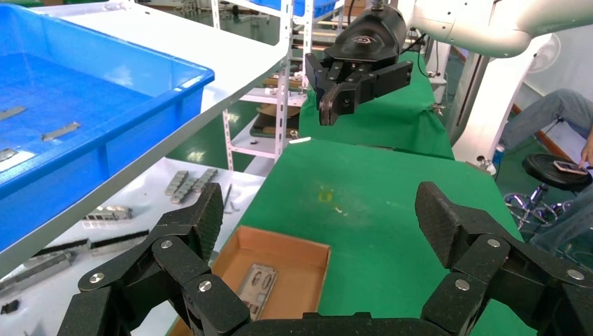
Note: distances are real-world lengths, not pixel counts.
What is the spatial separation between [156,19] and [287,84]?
38.9cm

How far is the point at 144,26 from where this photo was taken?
2.458 feet

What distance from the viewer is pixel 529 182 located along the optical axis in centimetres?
234.4

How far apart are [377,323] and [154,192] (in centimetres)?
95.5

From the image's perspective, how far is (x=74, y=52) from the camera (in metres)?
0.47

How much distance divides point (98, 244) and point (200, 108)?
1.632ft

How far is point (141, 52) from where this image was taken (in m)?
0.45

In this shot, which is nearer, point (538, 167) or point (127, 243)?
point (127, 243)

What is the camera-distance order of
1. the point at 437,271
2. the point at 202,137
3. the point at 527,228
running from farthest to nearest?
the point at 202,137 > the point at 527,228 > the point at 437,271

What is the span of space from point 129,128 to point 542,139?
3600mm

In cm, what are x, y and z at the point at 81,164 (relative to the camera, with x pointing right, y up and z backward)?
(-19.3, 0.6, -27.1)

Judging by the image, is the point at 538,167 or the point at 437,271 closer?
the point at 437,271

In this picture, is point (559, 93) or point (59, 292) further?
point (559, 93)

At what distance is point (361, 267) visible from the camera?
0.58 m

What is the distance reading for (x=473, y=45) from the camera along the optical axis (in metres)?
0.53

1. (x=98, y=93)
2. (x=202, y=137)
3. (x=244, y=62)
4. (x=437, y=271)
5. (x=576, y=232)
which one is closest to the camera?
(x=98, y=93)

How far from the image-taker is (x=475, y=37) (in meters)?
0.52

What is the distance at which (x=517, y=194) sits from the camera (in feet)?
6.88

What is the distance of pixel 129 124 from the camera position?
303 millimetres

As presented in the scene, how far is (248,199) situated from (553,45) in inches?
127.80

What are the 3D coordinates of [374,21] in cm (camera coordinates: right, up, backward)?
(8.8, 17.2, -34.6)

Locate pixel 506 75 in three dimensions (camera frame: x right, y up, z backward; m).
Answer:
(1.127, 0.519, -1.623)

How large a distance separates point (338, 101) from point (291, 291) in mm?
370
